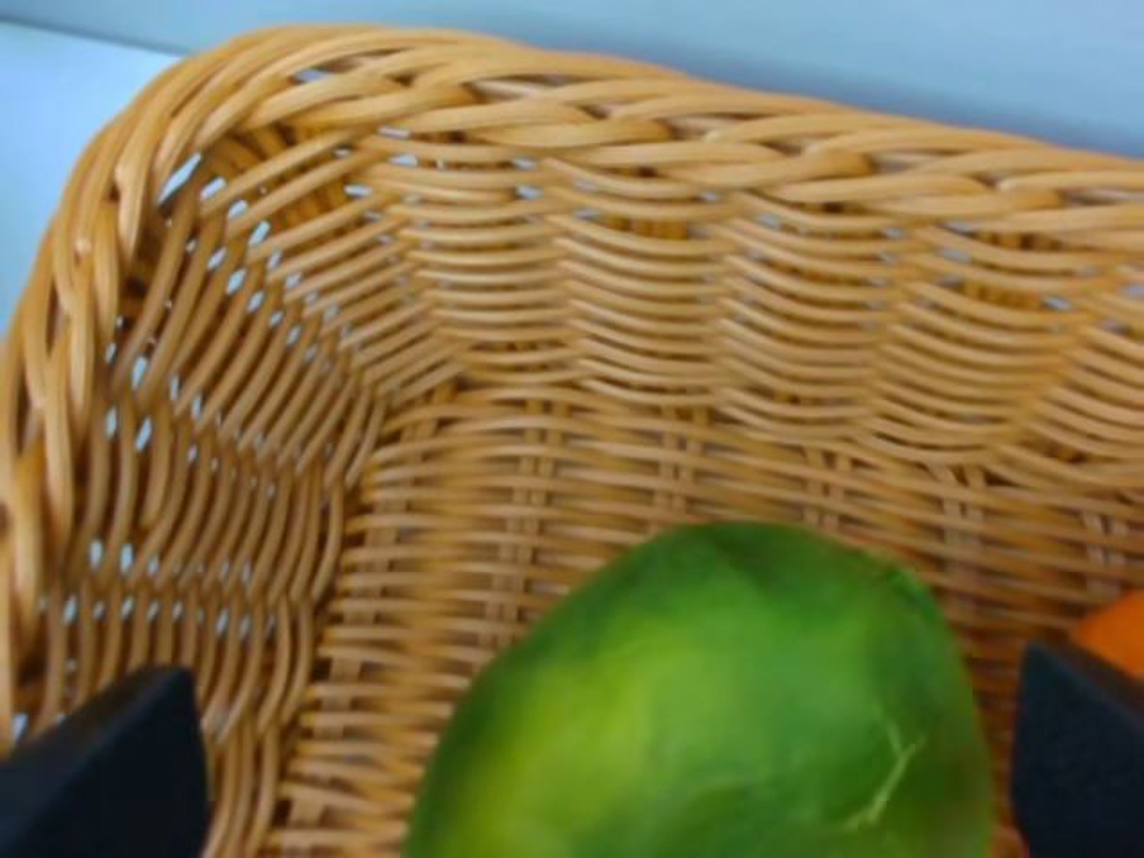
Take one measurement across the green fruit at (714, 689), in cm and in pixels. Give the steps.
Actual size ≈ 6.4 cm
Edges: (469, 689), (971, 689)
Apparent size = 971 − 469 = 502 px
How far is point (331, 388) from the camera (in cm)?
17.9
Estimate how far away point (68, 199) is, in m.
0.140
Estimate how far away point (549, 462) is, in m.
0.190
